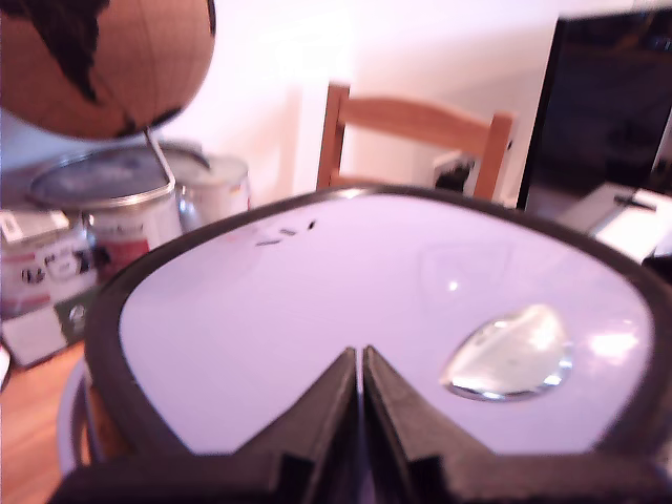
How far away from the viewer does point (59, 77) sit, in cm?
About 45.5cm
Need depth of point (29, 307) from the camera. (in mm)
About 510mm
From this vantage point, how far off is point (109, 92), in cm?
About 48.7cm
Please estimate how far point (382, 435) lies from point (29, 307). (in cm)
About 53.7cm
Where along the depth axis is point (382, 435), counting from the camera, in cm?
About 9.4cm
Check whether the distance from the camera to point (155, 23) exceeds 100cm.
No
